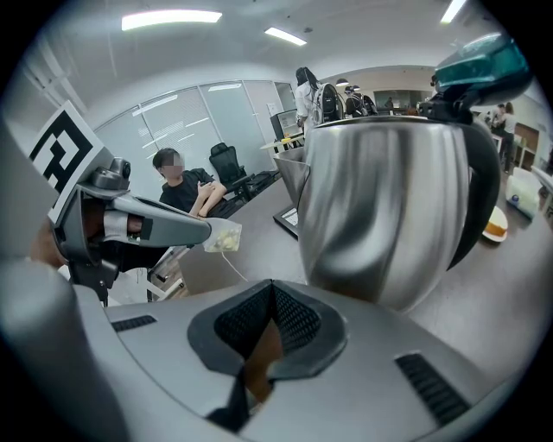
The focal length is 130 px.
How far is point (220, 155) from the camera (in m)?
2.20
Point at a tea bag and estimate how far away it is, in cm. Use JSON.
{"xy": [222, 235], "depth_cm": 15.6}
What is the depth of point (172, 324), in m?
0.04
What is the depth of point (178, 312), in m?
0.05
